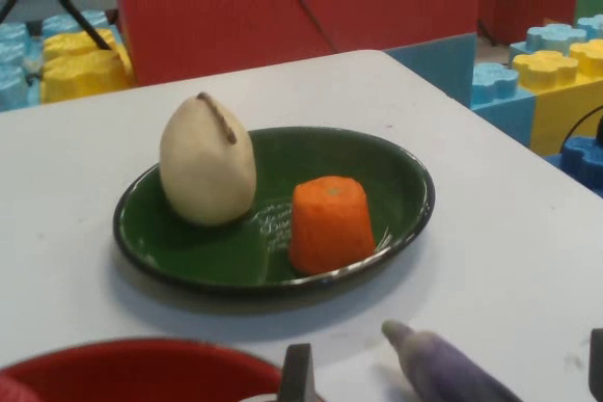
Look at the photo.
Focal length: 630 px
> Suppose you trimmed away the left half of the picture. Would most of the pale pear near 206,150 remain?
no
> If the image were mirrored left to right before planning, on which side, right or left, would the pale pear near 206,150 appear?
right
